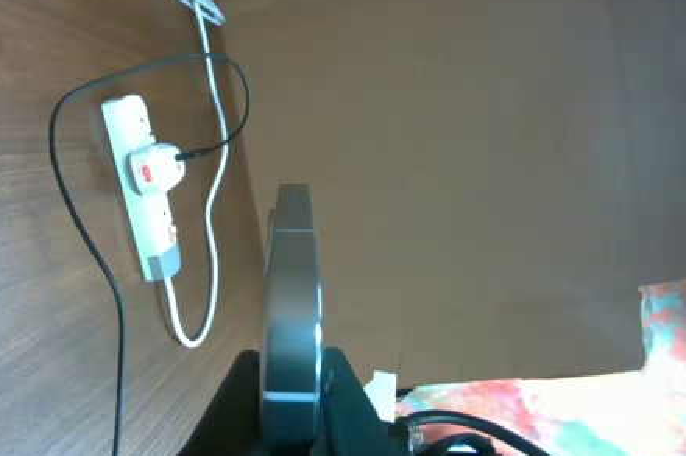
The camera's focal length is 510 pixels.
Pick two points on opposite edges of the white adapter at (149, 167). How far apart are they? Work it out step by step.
Real size ≈ 20.4 cm
Edge pixels: (131, 94), (176, 273)
Size in the image = √((176 - 131)² + (273 - 94)²) = 185 px
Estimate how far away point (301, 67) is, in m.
0.892
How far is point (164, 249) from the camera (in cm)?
55.8
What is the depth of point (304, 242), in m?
0.089
